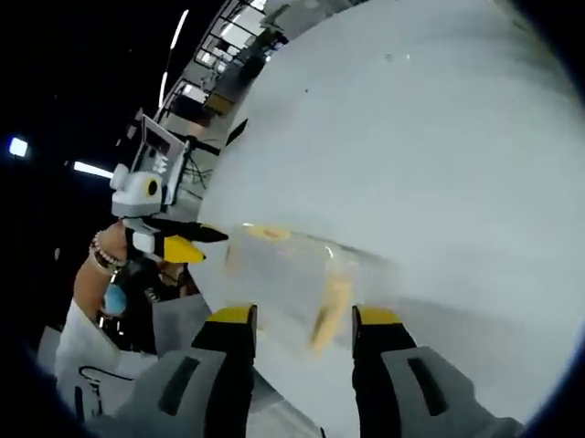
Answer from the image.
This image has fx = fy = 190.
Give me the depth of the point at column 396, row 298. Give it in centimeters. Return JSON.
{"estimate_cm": 16.0}
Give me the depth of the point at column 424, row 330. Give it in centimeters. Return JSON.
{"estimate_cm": 12.9}
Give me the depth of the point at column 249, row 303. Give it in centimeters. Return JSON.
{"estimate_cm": 32.1}
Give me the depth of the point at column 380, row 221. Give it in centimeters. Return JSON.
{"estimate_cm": 19.3}
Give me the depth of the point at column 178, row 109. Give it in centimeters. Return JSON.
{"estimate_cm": 394.9}
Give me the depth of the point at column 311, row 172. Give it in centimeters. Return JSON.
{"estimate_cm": 29.0}
